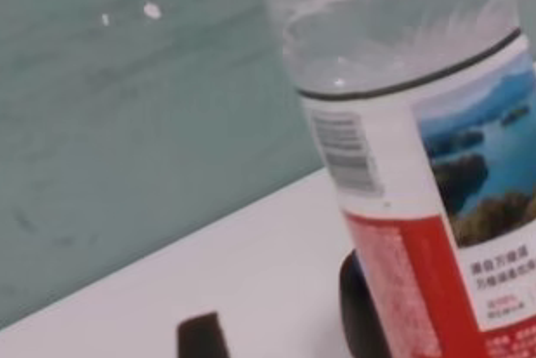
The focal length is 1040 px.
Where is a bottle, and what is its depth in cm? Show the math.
Location: (392, 13)
Edges: (287, 69), (513, 1)
Size in pixels = √((513 − 287)² + (69 − 1)²) = 236 px
Real size ≈ 6.1 cm
Distance from the camera = focal length × real size / size in pixels = 1040 × 6.1 / 236 = 26.9 cm
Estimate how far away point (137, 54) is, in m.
0.560
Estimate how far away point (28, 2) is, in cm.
53.4
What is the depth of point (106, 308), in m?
0.523
